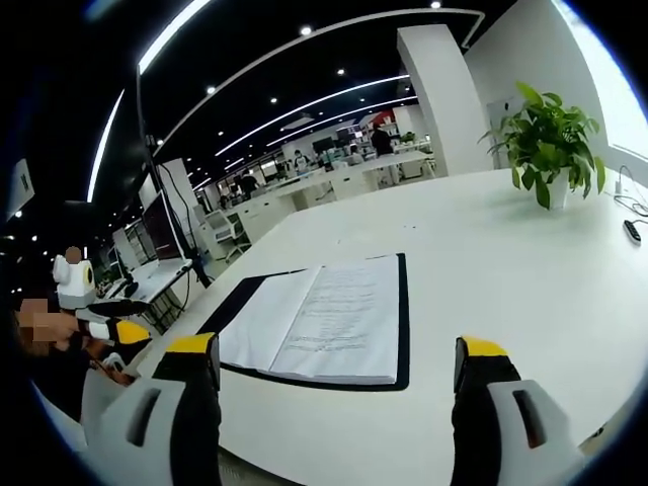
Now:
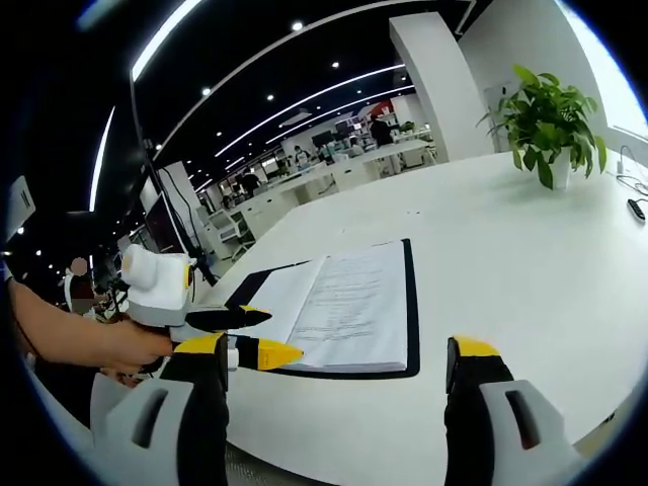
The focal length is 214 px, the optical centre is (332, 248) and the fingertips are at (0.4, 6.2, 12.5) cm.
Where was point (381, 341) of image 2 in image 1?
[372, 354]
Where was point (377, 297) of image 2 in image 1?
[370, 310]
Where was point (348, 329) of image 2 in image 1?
[341, 341]
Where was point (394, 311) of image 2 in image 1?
[386, 325]
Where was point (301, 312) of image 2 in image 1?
[294, 322]
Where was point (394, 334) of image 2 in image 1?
[385, 348]
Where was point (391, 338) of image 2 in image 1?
[382, 352]
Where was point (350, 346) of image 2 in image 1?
[342, 358]
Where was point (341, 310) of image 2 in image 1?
[334, 321]
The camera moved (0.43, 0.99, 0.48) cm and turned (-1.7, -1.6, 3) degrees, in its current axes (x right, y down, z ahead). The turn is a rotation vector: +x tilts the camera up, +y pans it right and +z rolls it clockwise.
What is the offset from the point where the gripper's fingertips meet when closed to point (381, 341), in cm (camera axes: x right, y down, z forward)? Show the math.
Same point in image 1: (372, 354)
Lens distortion: small
With the camera's turn undone = (372, 354) rotated by (1.7, 1.6, -3) degrees = (383, 344)
Disparity in y = 344 - 341 = 3 px, too small to triangulate
Depth: about 24.6 cm
Right of the camera: about 6.1 cm
Down from the camera: about 11.6 cm
Offset = (right, down, depth) - fingertips = (6.1, 11.6, 24.6) - (0.4, 6.2, 12.5) = (5.7, 5.4, 12.1) cm
Between the fingers? no
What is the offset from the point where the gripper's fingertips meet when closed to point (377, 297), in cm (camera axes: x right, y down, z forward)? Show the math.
Same point in image 1: (370, 310)
Lens distortion: small
With the camera's turn undone = (370, 310) rotated by (1.7, 1.6, -3) degrees = (379, 301)
Disparity in y = 301 - 297 = 4 px, too small to triangulate
Depth: about 32.7 cm
Right of the camera: about 7.0 cm
Down from the camera: about 7.7 cm
Offset = (right, down, depth) - fingertips = (7.0, 7.7, 32.7) - (0.4, 6.2, 12.5) = (6.6, 1.5, 20.2) cm
Between the fingers? no
